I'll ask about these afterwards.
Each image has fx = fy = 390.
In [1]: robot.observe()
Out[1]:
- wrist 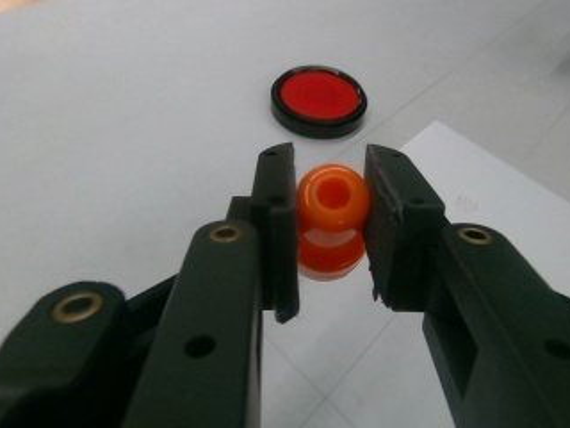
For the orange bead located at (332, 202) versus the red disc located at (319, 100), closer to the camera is the orange bead.
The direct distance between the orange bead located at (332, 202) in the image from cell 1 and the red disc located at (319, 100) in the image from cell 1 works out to 0.179 m.
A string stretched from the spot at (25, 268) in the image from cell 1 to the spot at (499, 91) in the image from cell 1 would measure 0.350 m.
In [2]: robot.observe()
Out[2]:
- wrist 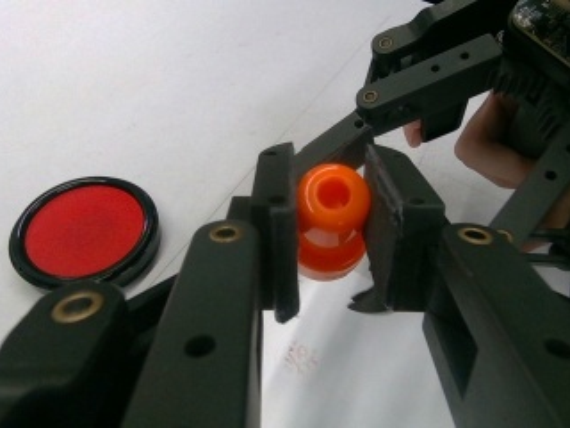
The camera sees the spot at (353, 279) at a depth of 0.204 m.
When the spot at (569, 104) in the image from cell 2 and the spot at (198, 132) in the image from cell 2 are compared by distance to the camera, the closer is the spot at (569, 104) in the image from cell 2.
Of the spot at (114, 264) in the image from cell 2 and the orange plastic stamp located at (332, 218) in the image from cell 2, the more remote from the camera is the spot at (114, 264) in the image from cell 2.
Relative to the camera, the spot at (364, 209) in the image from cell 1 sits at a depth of 0.102 m.
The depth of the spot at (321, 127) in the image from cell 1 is 0.252 m.
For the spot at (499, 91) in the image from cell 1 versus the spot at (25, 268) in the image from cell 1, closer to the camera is the spot at (25, 268) in the image from cell 1.
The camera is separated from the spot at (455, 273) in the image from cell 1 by 0.070 m.
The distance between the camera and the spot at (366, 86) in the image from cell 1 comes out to 0.302 m.
